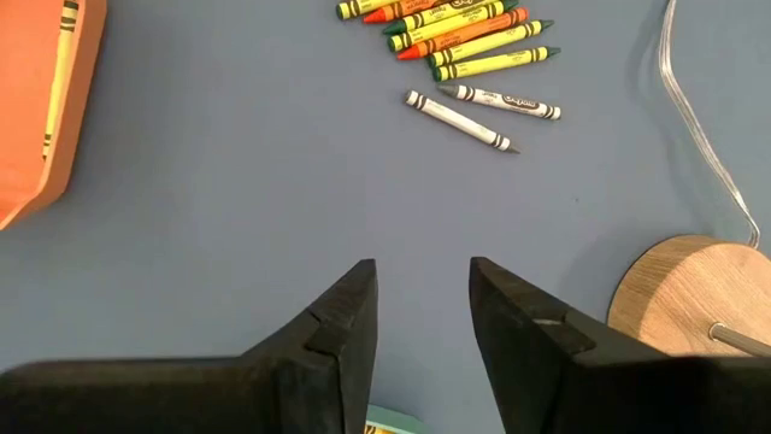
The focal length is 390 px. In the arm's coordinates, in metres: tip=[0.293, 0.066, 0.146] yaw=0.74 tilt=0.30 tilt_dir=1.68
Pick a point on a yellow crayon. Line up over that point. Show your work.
Yellow crayon: pixel (515, 59)
Spot straight below the gripper: (360, 215)
Error right in the image ≈ 0.102 m
Error up in the image ≈ 0.103 m
Image right, in the arm's axes = (cos(yaw), sin(yaw)) = (cos(0.74), sin(0.74)) = (0.738, 0.674)
Image up, in the arm's axes = (-sin(yaw), cos(yaw)) = (-0.674, 0.738)
Move = error right × image right + error up × image up = 0.102 × (0.738, 0.674) + 0.103 × (-0.674, 0.738) = (0.006, 0.145) m
New position = tip + move = (0.293, 0.066) + (0.006, 0.145) = (0.299, 0.211) m
Length of the move = √(0.006² + 0.145²) = 0.145 m
Lined up to begin with (within 0.02 m)? 0.145 ≥ 0.02, so no
